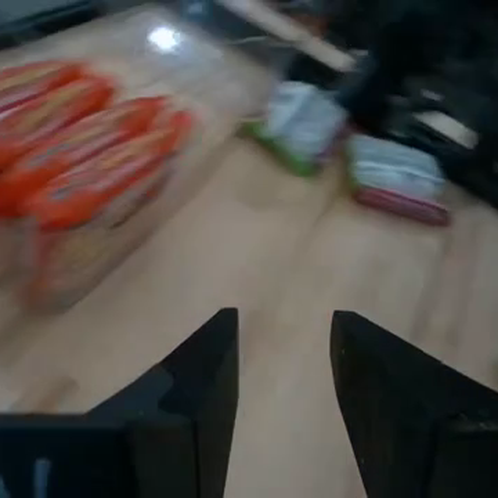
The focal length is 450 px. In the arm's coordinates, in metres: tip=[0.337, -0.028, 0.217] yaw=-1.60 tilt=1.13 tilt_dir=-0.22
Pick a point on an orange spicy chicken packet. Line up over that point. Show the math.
Orange spicy chicken packet: pixel (82, 235)
Spot straight below the gripper: below the picture
Gap right in the picture ≈ -0.068 m
Gap up in the picture ≈ 0.130 m
Picture right, in the arm's axes = (cos(yaw), sin(yaw)) = (cos(-1.60), sin(-1.60)) = (-0.029, -1.000)
Picture up, in the arm's axes = (-sin(yaw), cos(yaw)) = (1.000, -0.029)
Move = gap right × picture right + gap up × picture up = -0.068 × (-0.029, -1.000) + 0.130 × (1.000, -0.029) = (0.132, 0.064) m
New position = tip + move = (0.337, -0.028) + (0.132, 0.064) = (0.469, 0.036) m
Distance to move = √(0.132² + 0.064²) = 0.147 m
Lined up before the move (within 0.02 m)? 0.147 ≥ 0.02, so no
